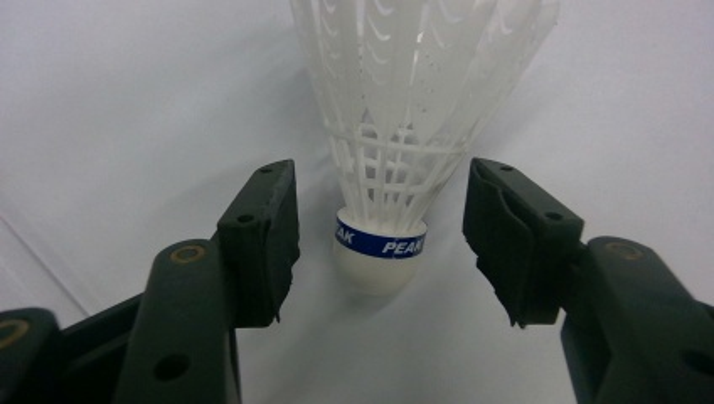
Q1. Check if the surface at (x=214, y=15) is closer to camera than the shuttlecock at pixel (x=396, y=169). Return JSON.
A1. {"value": false}

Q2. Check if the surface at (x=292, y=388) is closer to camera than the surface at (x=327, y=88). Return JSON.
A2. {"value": false}

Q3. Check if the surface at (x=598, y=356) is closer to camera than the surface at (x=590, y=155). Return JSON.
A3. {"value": true}

